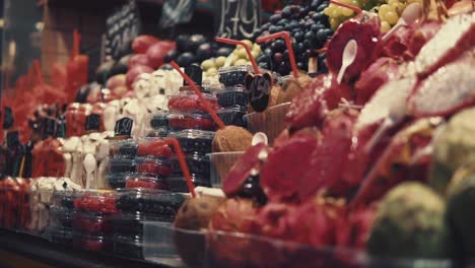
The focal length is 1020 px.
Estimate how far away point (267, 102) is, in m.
2.044
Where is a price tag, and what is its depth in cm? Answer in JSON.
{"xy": [258, 90], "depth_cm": 204.5}
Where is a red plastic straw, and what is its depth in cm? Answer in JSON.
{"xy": [200, 95], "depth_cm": 207.1}
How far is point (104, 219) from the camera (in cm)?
232.3
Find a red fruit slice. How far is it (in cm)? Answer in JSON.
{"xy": [288, 168], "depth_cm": 166.2}
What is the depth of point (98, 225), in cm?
232.9
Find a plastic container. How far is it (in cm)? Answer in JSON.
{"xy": [150, 202], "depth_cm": 217.6}
